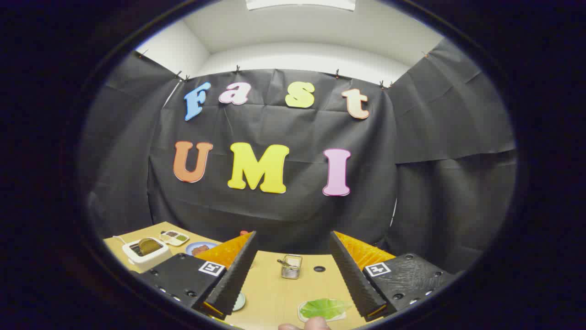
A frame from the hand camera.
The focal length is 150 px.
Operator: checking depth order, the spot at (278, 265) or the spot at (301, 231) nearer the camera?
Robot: the spot at (278, 265)
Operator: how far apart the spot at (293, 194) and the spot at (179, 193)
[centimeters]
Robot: 81.9 cm
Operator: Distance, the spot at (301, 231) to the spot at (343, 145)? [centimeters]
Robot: 64.8 cm
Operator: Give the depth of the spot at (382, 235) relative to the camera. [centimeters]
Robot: 77.6 cm
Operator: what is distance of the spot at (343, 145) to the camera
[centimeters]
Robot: 86.3 cm
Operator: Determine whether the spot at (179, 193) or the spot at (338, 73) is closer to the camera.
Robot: the spot at (179, 193)
